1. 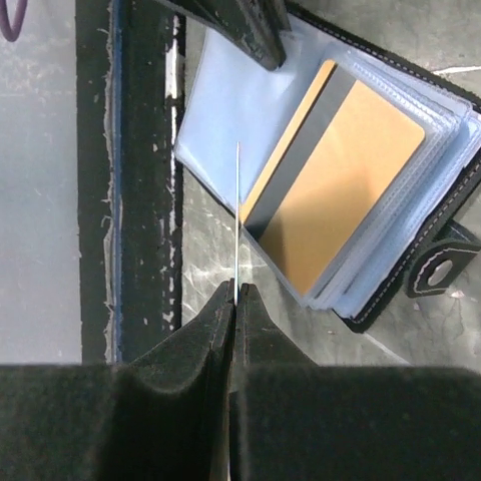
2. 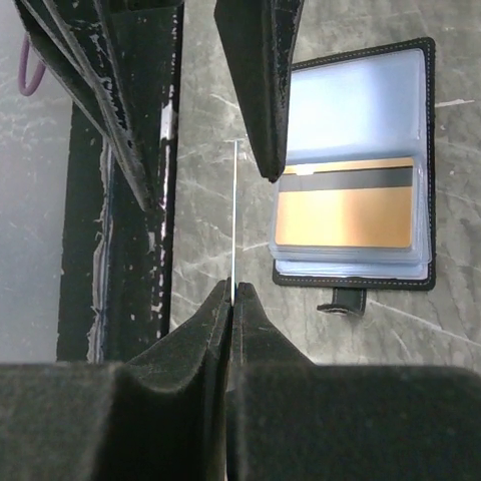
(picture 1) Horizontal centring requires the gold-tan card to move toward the left.
